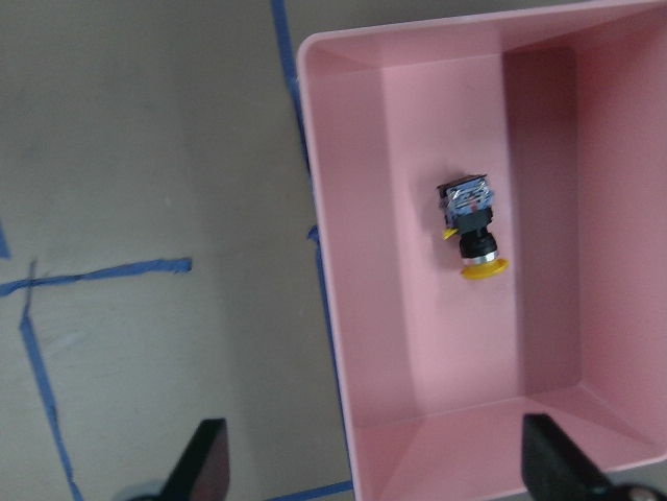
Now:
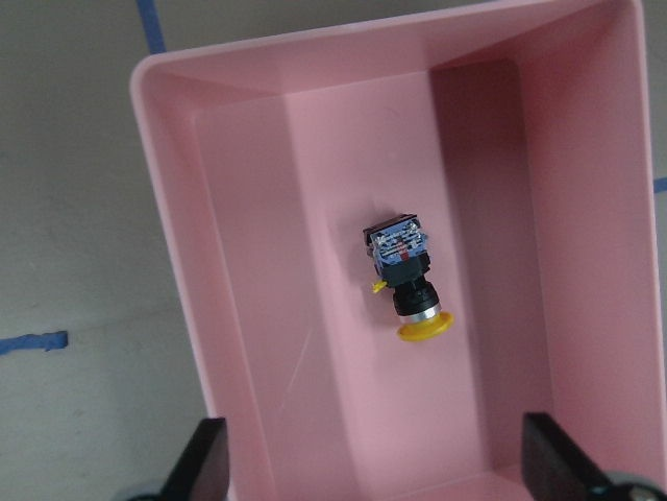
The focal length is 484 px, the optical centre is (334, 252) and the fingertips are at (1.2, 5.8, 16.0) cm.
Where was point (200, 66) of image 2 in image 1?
[344, 43]
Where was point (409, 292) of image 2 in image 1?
[475, 239]
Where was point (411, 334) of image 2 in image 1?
[471, 274]
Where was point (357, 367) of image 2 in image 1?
[423, 301]
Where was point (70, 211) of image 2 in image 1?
[200, 158]
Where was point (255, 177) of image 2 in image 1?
[354, 137]
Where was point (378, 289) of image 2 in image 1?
[448, 236]
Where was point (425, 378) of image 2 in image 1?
[477, 313]
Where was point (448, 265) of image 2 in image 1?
[505, 219]
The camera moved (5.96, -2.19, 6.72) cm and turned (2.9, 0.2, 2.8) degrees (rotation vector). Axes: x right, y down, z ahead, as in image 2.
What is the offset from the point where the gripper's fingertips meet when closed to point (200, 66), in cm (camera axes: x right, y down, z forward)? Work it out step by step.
Match in image 1: (344, 43)
Lens distortion: small
With the camera's turn undone = (344, 43) rotated by (-2.9, -0.2, -2.8) degrees = (333, 71)
Shift in x = 333 - 200 = 133 px
Pixels from centre = 333 - 334 = -1 px
Depth = (focal length * move right - pixels from centre * move ahead) / shift = (484 * 5.96 - (-1) * 6.72) / 133 = (2884.64 - (-6.72)) / 133 = 2891.36 / 133 = 21.7 cm
Right of the camera = (x - centre x) * depth / focal length = (200 - 334) * 21.7 / 484 = -6.0 cm
Down from the camera = (y - centre y) * depth / focal length = (66 - 252) * 21.7 / 484 = -8.3 cm
Offset = (right, down, depth) - fingertips = (-6.0, -8.3, 21.7) - (1.2, 5.8, 16.0) = (-7.2, -14.1, 5.7) cm
Between the fingers? no
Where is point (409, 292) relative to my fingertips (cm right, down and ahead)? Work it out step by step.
Match in image 1: (475, 239)
Lens distortion: small
With the camera's turn undone = (475, 239) rotated by (-2.9, -0.2, -2.8) degrees = (473, 257)
Shift in x = 473 - 409 = 64 px
Pixels from centre = 473 - 334 = 139 px
Depth = (focal length * move right - pixels from centre * move ahead) / shift = (484 * 5.96 - 139 * 6.72) / 64 = (2884.64 - 934.08) / 64 = 1950.56 / 64 = 30.5 cm
Right of the camera = (x - centre x) * depth / focal length = (409 - 334) * 30.5 / 484 = 4.7 cm
Down from the camera = (y - centre y) * depth / focal length = (292 - 252) * 30.5 / 484 = 2.5 cm
Offset = (right, down, depth) - fingertips = (4.7, 2.5, 30.5) - (1.2, 5.8, 16.0) = (3.5, -3.3, 14.5) cm
Between the fingers? no
